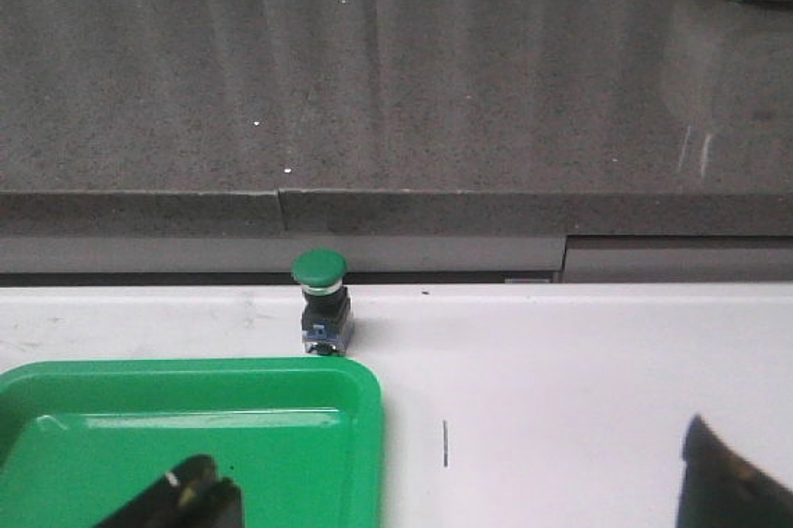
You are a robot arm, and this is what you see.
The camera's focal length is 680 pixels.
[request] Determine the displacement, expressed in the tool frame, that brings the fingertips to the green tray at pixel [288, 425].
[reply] 4.3 in to the left; 6.5 in down; 12.2 in forward.
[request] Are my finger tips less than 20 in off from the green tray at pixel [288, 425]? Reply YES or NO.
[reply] YES.
